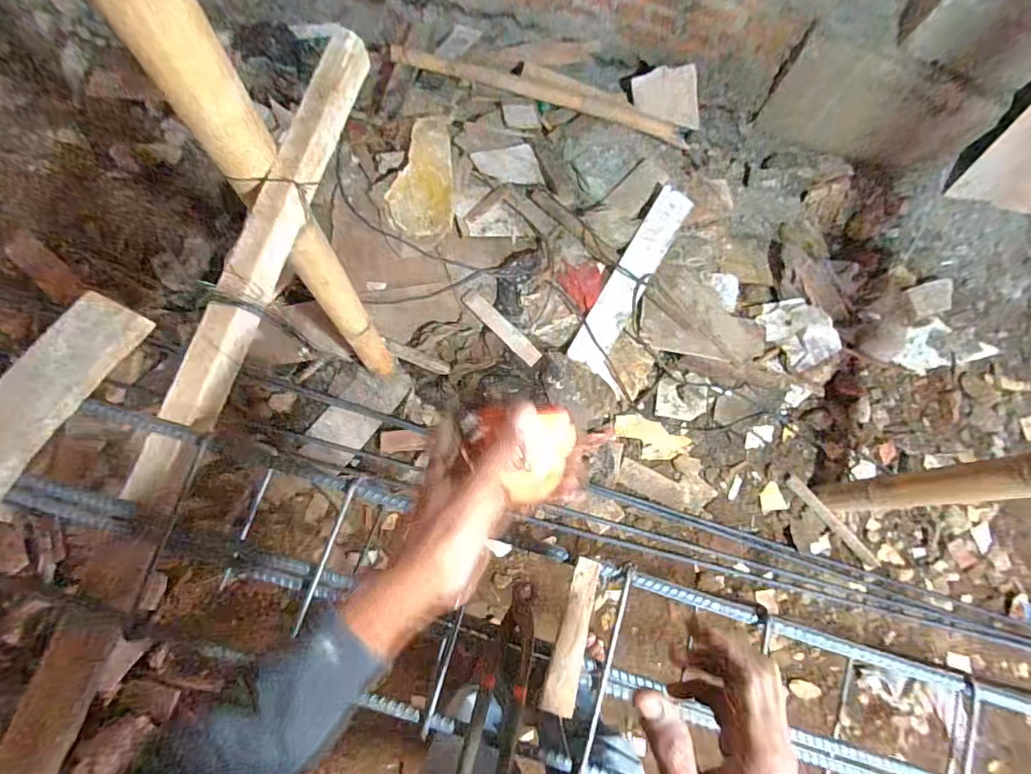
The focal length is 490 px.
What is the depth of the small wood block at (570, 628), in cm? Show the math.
Opposite edges: (588, 558), (555, 715)
Actual span: about 15.7 cm
Span in the image = sqrt((588 - 555)^2 + (715 - 558)^2) = 160 px
Depth = focal length * actual span / span in the image = 490 * 15.7 / 160 = 48.1 cm
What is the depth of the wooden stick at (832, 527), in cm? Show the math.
Opposite edges: (787, 474), (878, 568)
Actual span: about 36.4 cm
Span in the image = sqrt((878 - 787)^2 + (568 - 474)^2) = 131 px
Depth = focal length * actual span / span in the image = 490 * 36.4 / 131 = 136.2 cm
